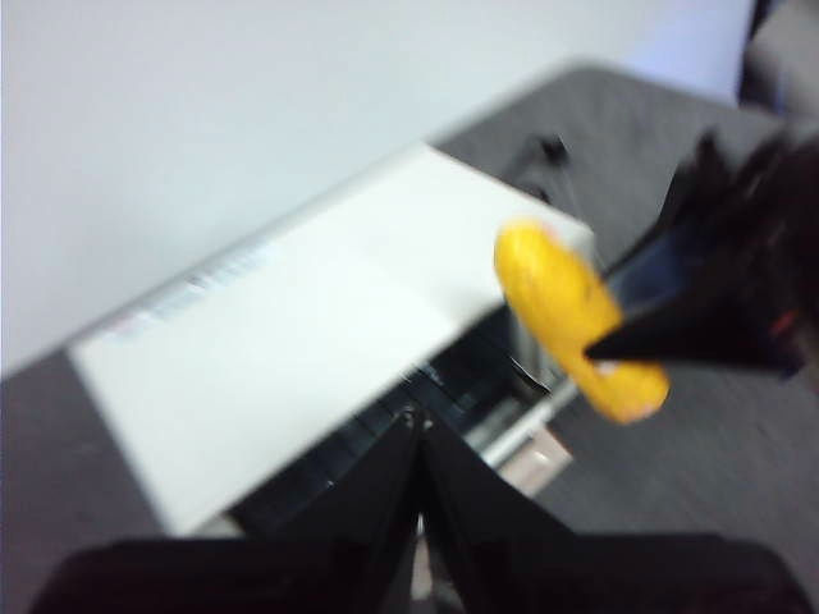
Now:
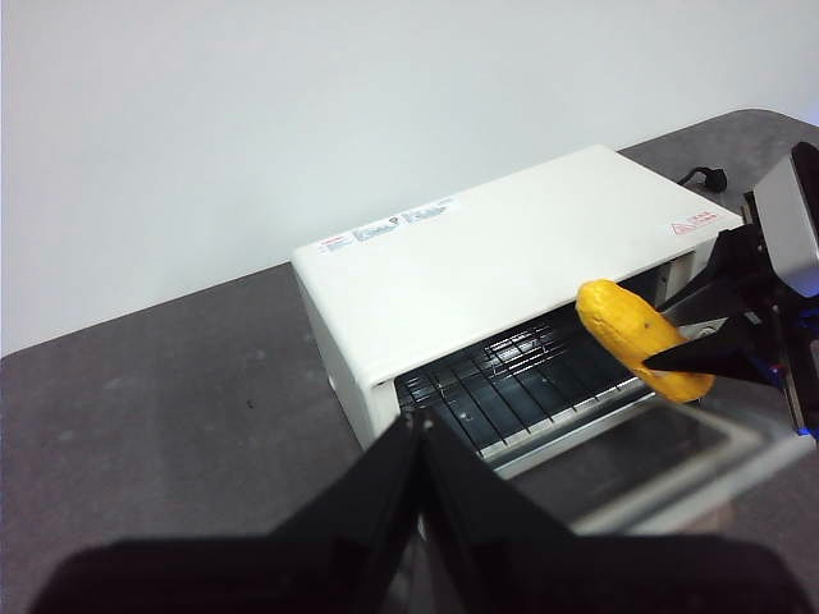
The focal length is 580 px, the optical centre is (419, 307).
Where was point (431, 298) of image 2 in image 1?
[254, 389]
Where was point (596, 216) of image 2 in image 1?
[431, 245]
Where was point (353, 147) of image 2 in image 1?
[156, 179]
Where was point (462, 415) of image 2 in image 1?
hidden
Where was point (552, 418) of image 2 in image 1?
hidden
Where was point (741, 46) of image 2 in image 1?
[556, 6]
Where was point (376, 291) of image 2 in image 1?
[186, 390]
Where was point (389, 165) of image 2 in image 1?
[206, 191]
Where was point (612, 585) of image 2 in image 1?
on the gripper
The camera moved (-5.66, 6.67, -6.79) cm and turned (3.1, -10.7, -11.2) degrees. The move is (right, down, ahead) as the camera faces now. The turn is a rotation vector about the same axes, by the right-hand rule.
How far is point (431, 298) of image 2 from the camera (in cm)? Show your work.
Match in image 1: (254, 389)
Lens distortion: small
Corrected for the turn = (254, 389) rotated by (-3.1, 10.7, 11.2) degrees = (350, 395)
Disparity in y = 395 - 298 = 97 px
Pixels from centre = 395 - 307 = 88 px
Depth = (focal length * move down - pixels from centre * move ahead) / disparity = (580 * 6.67 - 88 * (-6.79)) / 97 = (3868.6 - (-597.52)) / 97 = 4466.12 / 97 = 46.0 cm
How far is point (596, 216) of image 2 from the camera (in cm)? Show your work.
Match in image 1: (431, 245)
Lens distortion: small
Corrected for the turn = (431, 245) rotated by (-3.1, 10.7, 11.2) degrees = (549, 290)
Disparity in y = 290 - 216 = 74 px
Pixels from centre = 290 - 307 = -17 px
Depth = (focal length * move down - pixels from centre * move ahead) / disparity = (580 * 6.67 - (-17) * (-6.79)) / 74 = (3868.6 - 115.43) / 74 = 3753.17 / 74 = 50.7 cm
